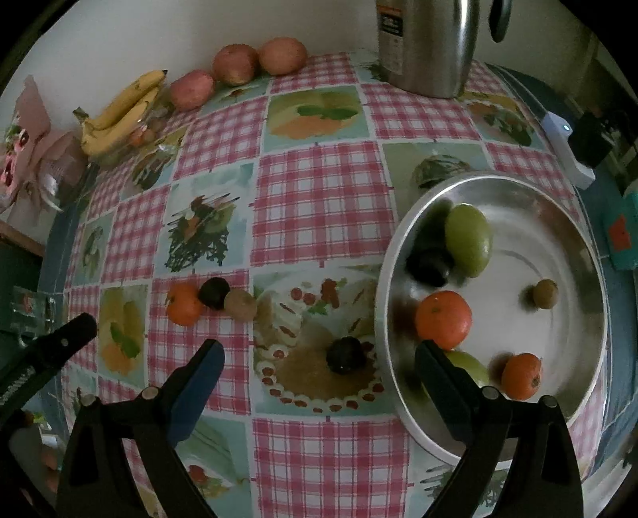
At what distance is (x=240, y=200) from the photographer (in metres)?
0.222

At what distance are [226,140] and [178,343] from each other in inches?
9.19

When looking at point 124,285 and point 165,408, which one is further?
point 124,285

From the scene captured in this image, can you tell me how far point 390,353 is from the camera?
13.5 cm

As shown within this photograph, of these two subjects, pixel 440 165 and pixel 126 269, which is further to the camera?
pixel 126 269

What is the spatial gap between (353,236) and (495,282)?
0.410 ft

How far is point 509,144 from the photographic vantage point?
0.615 feet

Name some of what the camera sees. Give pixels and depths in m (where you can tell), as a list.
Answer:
- dark round fruit (345,355): 0.153 m
- silver bowl (574,399)
- steel kettle (429,44)

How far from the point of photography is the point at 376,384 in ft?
0.526

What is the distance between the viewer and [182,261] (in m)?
0.218

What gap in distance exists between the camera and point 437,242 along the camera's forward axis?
0.172 meters

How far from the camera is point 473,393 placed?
0.065 metres

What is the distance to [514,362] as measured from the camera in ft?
0.411

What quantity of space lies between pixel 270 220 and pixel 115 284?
0.731 ft

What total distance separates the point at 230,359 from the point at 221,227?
121 millimetres

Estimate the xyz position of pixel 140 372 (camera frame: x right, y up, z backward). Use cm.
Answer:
(-18.9, -10.5, -19.4)

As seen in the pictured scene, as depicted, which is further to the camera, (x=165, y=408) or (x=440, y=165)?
(x=440, y=165)

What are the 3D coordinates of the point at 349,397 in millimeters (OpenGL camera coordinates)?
(23, -90, -161)
